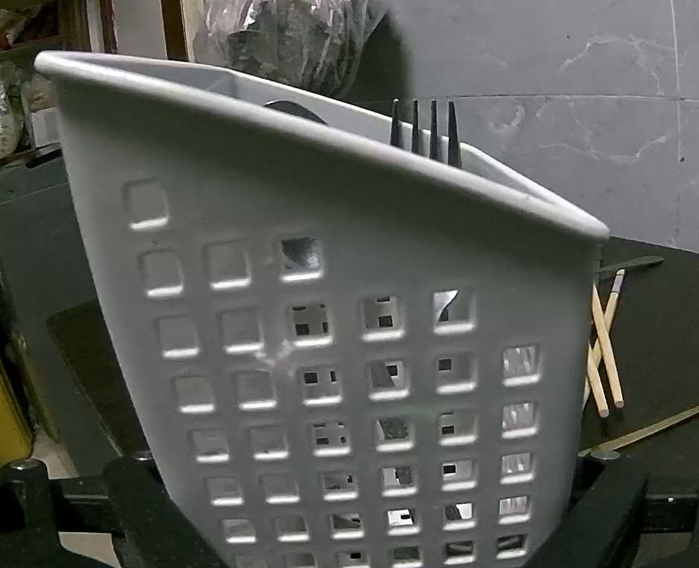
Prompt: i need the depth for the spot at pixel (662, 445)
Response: 21.9 centimetres.

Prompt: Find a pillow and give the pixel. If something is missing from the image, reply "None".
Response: None

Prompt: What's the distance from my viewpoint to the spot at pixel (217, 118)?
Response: 6.7 centimetres.

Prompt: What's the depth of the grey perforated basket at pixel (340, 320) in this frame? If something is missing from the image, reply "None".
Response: 7.8 centimetres.

